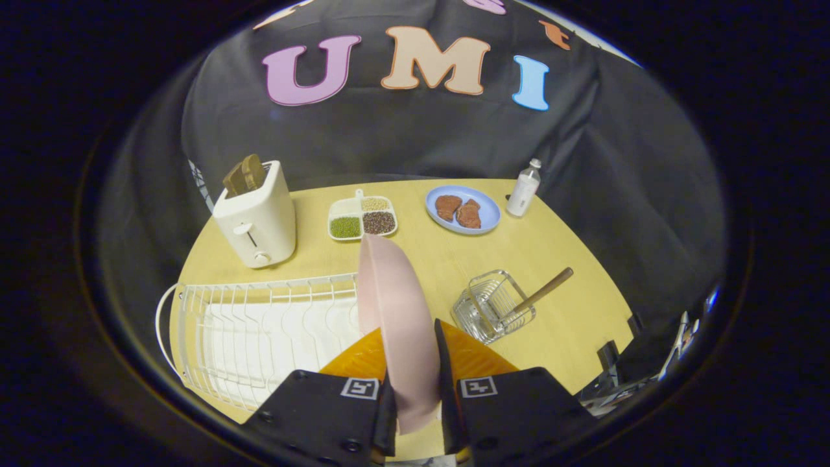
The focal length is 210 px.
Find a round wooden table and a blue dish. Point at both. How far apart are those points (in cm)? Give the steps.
Round wooden table: at (454, 272), depth ≈ 40.9 cm
Blue dish: at (489, 214), depth ≈ 56.6 cm
Difference in the image plane ≈ 20.3 cm
Depth difference = 56.6 − 40.9 = 15.7 cm
Distance = √(difference in the image plane² + depth difference²) = √(20.3² + 15.7²) = 25.7 cm
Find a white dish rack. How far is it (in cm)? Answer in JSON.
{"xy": [260, 331], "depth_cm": 24.6}
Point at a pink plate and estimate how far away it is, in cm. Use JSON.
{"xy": [399, 324], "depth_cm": 9.2}
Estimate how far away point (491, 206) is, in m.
0.582
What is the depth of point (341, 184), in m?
0.732
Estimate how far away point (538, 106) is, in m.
0.616
